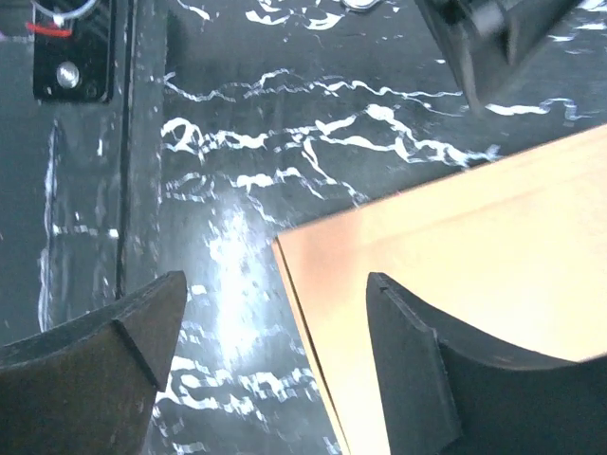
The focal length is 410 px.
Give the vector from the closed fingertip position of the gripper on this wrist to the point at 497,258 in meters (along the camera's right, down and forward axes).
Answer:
(0.143, 0.002, 0.133)

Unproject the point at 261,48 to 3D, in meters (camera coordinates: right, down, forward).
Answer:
(-0.036, -0.150, 0.346)

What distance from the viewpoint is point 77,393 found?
0.071 meters

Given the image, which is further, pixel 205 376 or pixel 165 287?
pixel 205 376

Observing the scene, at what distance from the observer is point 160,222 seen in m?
0.353

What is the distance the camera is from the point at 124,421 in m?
0.092

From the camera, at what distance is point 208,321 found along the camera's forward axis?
1.150 feet

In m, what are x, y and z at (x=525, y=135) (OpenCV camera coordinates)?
(0.177, -0.074, 0.331)

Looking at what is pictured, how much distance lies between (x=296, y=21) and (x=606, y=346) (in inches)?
13.14

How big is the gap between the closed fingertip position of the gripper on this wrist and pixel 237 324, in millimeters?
215

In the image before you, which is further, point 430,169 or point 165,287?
point 430,169

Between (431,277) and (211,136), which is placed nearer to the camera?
(431,277)

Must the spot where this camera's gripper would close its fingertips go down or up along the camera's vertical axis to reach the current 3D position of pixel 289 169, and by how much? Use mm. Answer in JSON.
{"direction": "up", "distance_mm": 68}

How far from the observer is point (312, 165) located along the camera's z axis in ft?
1.126

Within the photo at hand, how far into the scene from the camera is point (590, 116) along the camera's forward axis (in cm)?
32.7

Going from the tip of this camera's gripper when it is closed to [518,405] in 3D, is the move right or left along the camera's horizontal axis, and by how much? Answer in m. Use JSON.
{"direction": "right", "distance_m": 0.038}

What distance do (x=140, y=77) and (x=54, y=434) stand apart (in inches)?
13.66

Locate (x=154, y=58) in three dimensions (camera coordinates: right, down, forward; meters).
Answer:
(-0.129, -0.146, 0.352)

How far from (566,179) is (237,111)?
25.2 cm

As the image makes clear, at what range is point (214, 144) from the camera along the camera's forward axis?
349 millimetres

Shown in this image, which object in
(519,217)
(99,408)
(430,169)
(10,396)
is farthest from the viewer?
(430,169)

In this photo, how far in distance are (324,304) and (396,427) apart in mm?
178

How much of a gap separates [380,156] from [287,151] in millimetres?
77

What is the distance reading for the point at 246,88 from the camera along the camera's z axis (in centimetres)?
34.7

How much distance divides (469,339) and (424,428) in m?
0.021

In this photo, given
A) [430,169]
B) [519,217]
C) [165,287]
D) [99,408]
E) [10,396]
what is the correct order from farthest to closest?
[430,169]
[519,217]
[165,287]
[99,408]
[10,396]

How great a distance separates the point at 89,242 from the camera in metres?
0.358
